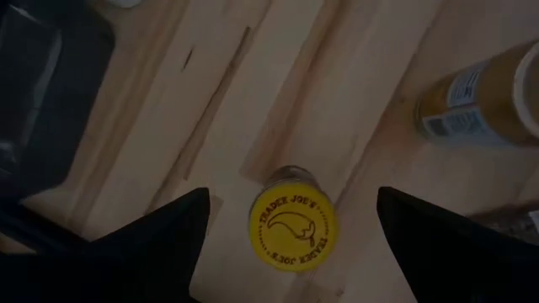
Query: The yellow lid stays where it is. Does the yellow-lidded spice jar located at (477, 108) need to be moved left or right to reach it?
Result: left
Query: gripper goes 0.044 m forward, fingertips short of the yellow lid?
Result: nope
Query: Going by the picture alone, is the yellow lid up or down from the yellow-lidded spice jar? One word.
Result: down
